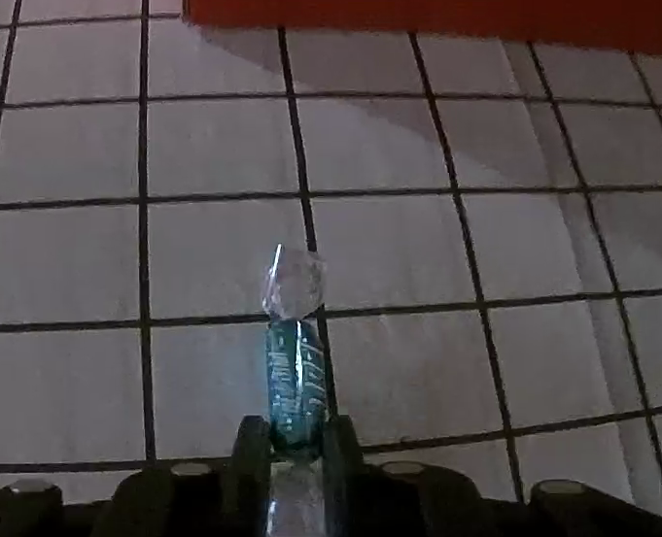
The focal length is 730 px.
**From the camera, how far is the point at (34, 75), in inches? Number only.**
8.6

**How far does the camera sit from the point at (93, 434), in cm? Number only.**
17.4

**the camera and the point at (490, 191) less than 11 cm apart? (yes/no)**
no

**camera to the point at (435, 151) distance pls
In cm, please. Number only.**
23.0

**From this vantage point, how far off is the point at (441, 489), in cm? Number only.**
9.4

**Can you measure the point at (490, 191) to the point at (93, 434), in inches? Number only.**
5.5

